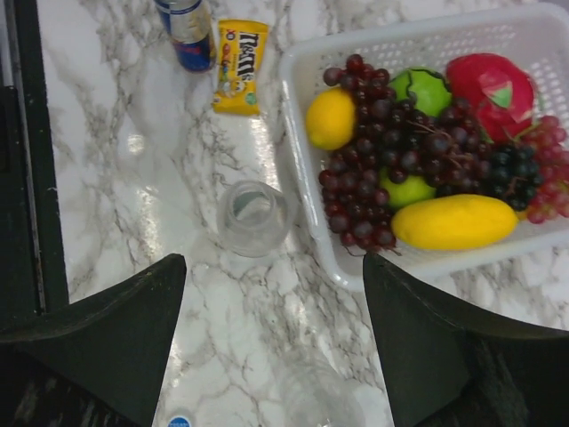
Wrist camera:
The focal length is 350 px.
Is the yellow candy pack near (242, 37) left or right of the gripper, and by how much (m)? Roughly is fine. -> left: 0.05
How far do I need to slide sideways to line up with the bottle near (316, 398) (m)? Roughly is fine. -> right: 0.04
Measured only along the gripper's pointing direction, how far away from the fingertips is the yellow candy pack (m)? Roughly is fine. Digits only. -> 0.39
Going 0.14 meters along the direction the fingers point: short of the drink can near (187, 20) still? -> yes
